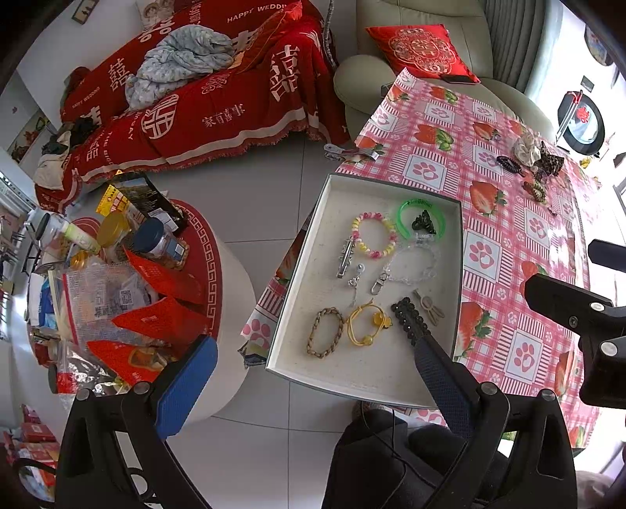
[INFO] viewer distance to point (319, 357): 27.7 cm.
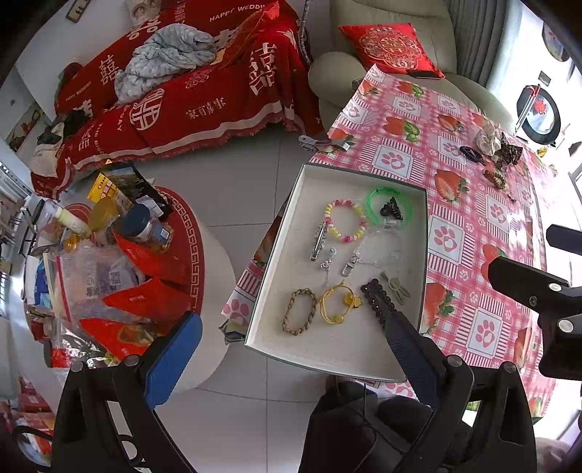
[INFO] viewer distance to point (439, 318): 26.9 cm.
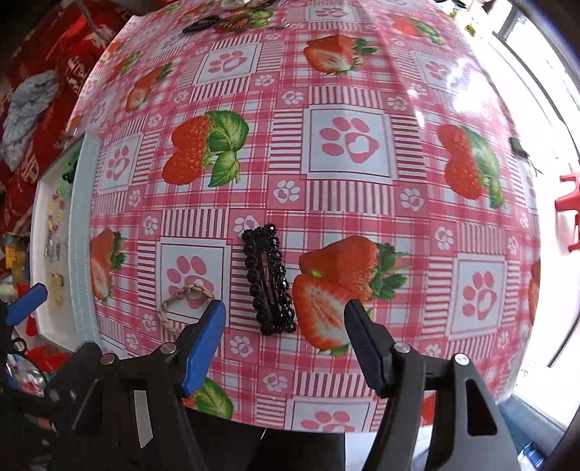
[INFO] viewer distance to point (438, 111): 14.7 cm.
